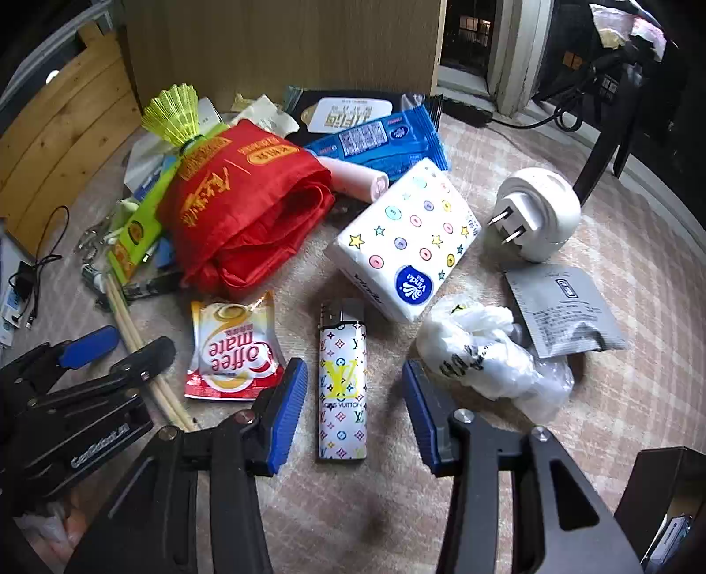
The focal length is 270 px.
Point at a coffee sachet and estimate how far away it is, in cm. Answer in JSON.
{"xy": [232, 348], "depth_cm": 13.3}
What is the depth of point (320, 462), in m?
0.115
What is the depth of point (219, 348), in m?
0.131
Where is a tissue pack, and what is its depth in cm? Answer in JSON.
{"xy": [407, 238], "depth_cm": 11.9}
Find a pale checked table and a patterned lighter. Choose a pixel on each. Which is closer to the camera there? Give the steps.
Pale checked table: at (507, 146), depth ≈ 20.1 cm
Patterned lighter: at (342, 384), depth ≈ 12.2 cm
Comparison: 12.2 < 20.1
Answer: patterned lighter
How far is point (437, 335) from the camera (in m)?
0.113
